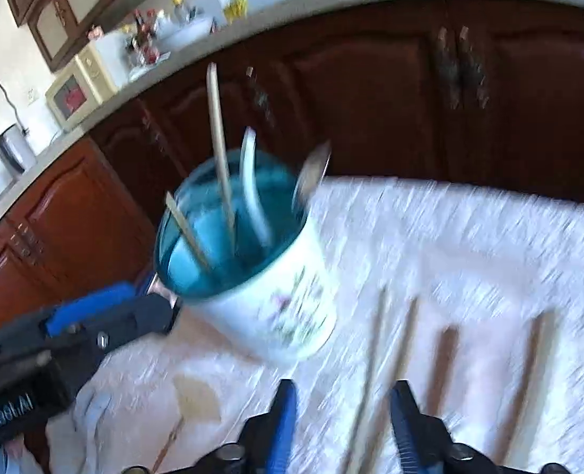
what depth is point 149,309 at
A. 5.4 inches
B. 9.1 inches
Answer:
A
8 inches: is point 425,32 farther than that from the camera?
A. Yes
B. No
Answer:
A
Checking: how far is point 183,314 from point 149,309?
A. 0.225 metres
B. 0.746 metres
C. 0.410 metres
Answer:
A
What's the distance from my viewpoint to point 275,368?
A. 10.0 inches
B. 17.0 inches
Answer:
A
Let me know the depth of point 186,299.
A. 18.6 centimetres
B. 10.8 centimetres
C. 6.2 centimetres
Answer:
A
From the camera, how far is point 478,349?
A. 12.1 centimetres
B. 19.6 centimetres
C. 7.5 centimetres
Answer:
B
